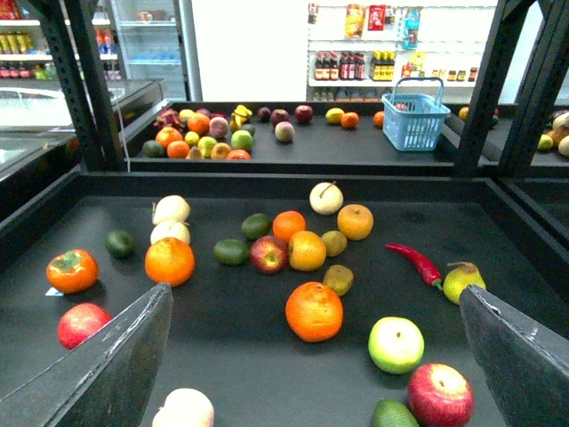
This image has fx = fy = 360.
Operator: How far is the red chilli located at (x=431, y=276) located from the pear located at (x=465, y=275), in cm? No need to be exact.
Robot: 8
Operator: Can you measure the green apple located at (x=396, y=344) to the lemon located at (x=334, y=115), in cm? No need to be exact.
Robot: 155
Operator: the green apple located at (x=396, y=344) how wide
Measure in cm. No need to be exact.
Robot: 8
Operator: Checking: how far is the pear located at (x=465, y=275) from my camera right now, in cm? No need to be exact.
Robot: 67
